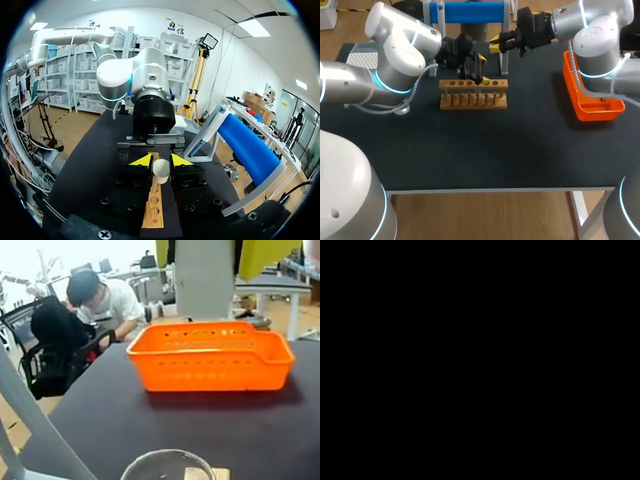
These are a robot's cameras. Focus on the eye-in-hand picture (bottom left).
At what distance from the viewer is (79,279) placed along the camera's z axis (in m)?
1.37

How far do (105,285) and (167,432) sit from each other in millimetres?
1404

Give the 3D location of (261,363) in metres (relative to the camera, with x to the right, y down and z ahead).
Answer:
(0.164, 0.001, 0.375)

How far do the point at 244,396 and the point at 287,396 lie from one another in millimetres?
81

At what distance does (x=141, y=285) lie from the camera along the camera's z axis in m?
2.81

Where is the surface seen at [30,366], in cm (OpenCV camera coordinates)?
(-75.4, 0.2, 126.8)

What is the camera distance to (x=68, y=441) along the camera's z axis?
0.38m

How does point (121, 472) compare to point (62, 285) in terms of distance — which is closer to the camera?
point (121, 472)

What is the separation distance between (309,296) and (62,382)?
14.957 feet

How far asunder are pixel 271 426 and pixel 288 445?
0.145ft

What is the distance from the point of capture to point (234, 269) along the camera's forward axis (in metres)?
0.12

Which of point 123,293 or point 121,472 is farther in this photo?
point 123,293

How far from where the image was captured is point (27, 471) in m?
0.30

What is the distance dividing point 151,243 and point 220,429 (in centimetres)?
526.3

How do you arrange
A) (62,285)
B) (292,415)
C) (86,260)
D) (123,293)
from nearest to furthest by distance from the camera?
(292,415) < (123,293) < (62,285) < (86,260)

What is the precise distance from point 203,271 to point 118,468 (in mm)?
283

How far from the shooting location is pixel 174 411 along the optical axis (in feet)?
1.32

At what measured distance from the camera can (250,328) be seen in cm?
49.9

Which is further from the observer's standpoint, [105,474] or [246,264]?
[105,474]

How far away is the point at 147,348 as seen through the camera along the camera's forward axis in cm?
52.0

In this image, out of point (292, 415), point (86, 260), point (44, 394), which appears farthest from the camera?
point (86, 260)

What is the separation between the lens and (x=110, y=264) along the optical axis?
16.961 ft

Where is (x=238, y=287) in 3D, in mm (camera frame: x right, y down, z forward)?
(507, -511, 1546)
